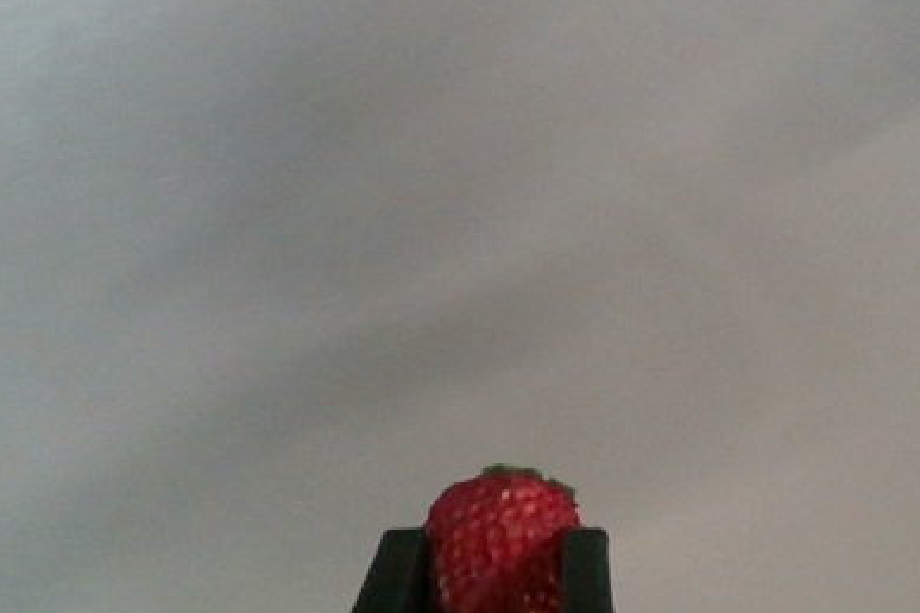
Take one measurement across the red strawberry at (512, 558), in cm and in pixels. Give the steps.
Real span: about 2.1 cm
Opposite edges: (431, 558), (559, 558)
Apparent span = 559 - 431 = 128 px
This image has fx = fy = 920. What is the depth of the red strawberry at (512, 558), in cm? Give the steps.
Depth = focal length * real span / apparent span = 920 * 2.1 / 128 = 15.1 cm
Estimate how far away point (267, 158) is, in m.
0.272
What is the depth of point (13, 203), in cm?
27.9
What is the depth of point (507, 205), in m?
0.280
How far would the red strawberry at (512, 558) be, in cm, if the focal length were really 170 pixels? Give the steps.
Depth = focal length * real span / apparent span = 170 * 2.1 / 128 = 2.8 cm
